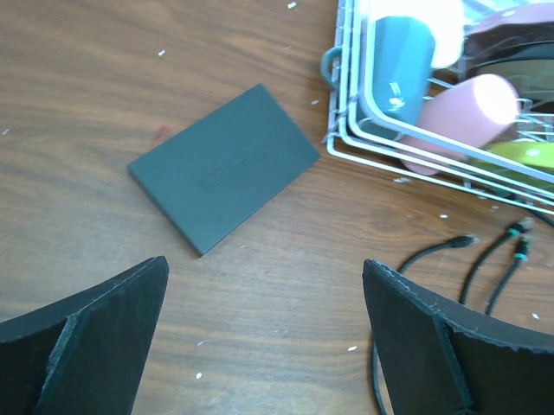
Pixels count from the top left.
The z-distance from the camera to the spot at pixel [97, 294] is 9.8 centimetres.
The scene depth at the spot at pixel [168, 55] is 34.6 centimetres.
Relative to the camera, the spot at pixel [259, 114] is deeper than the spot at pixel [86, 365] by 25.1 centimetres.
